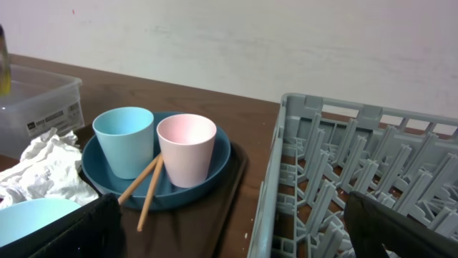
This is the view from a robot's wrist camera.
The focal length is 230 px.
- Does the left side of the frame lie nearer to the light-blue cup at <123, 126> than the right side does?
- Yes.
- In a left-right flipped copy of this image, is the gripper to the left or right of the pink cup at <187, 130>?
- Left.
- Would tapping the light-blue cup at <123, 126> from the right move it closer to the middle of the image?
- No.
